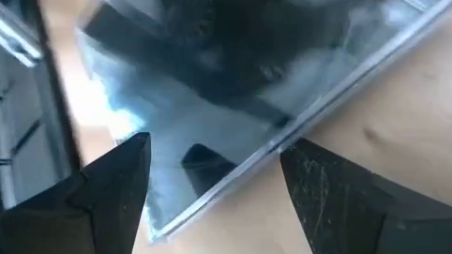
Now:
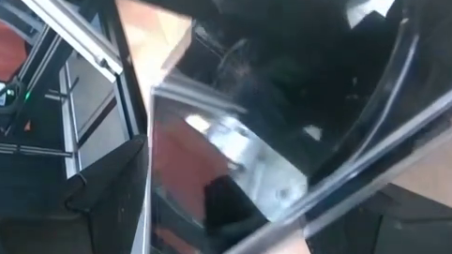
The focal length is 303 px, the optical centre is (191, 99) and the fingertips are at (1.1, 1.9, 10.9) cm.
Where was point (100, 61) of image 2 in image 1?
[15, 46]
